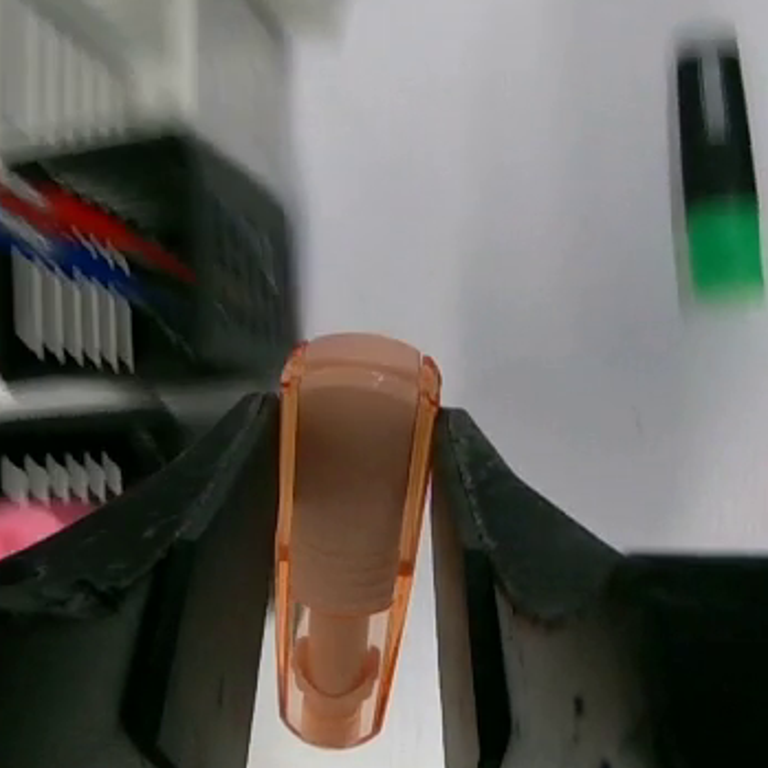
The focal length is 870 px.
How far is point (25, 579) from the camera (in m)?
0.073
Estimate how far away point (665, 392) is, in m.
0.334
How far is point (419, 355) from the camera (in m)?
0.144
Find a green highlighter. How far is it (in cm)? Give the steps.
Position in the image: (714, 135)
Endpoints: (708, 40), (728, 301)
Size in pixels = sqrt((728 - 708)**2 + (301 - 40)**2) = 262 px
Actual size ~ 10.2 cm
Distance = focal length * actual size / size in pixels = 870 * 10.2 / 262 = 33.9 cm
